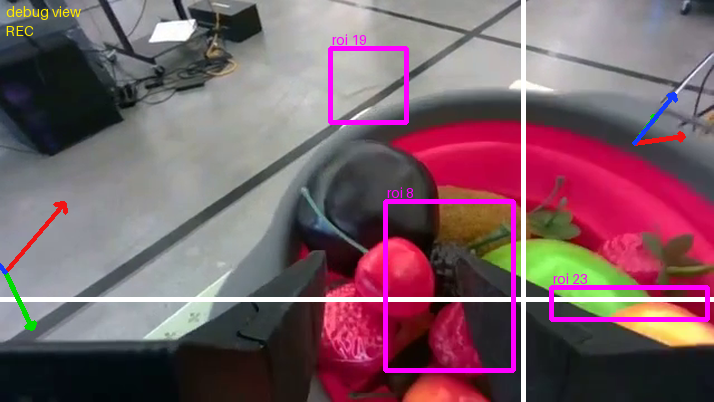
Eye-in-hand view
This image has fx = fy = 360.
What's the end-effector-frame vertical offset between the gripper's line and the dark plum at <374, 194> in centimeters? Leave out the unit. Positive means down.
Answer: -1.4
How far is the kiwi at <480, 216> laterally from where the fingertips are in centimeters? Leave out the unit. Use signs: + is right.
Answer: +4.5
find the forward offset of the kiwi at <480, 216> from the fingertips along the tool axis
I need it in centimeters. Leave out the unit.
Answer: 5.7
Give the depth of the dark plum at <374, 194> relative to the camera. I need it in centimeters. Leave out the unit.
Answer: 13.1
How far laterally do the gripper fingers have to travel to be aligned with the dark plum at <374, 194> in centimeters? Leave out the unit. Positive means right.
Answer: -0.5
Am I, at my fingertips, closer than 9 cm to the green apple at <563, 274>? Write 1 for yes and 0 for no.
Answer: 1
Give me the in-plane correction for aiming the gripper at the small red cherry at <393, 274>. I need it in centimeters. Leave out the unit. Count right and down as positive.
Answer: +0.0, +0.1
